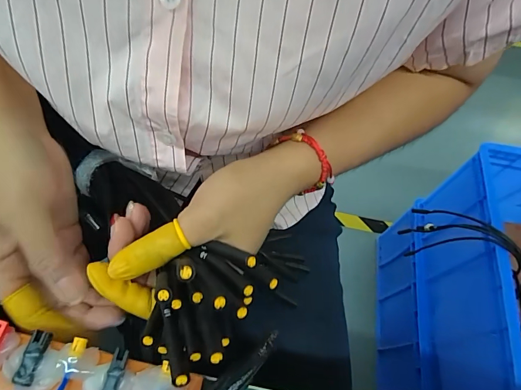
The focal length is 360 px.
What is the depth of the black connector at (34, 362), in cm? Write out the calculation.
Endpoints: (43, 331), (18, 387)
True size ~ 3.1 cm
Apparent size = sqrt((43 - 18)**2 + (387 - 331)**2) = 61 px
Depth = focal length * true size / apparent size = 360 * 3.1 / 61 = 18.3 cm
